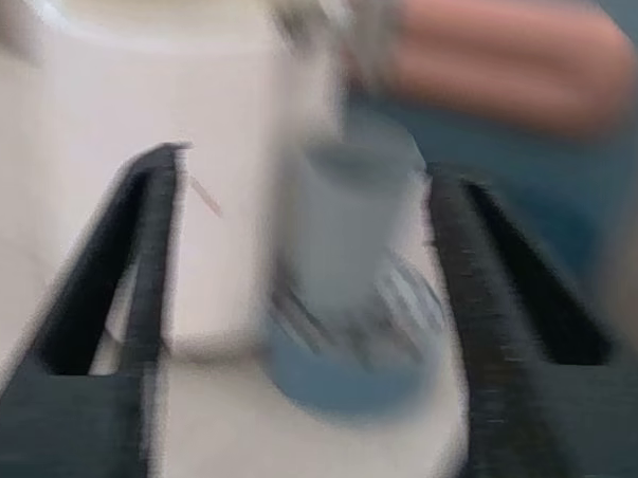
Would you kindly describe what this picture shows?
A very blurry close-up shows two dark gripper fingers around a greyish object with a blue lower part, beside a large pale object, with a rounded orange-pink shape at the top right.
how far is it the point at <317, 396> to the cup at <343, 228>
Round it. Say it as you would aloud.
twelve centimetres
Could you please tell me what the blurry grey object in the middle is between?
It is between the two dark gripper fingers.
Would the point at <187, 86> be farther from the viewpoint than the point at <384, 331>? (Y/N)
N
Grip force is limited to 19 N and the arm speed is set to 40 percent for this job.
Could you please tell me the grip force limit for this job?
The grip force limit is 19 N.
Looking at this photo, what's the depth of the point at <335, 352>? Round it. Say it as you would aloud.
forty-seven centimetres
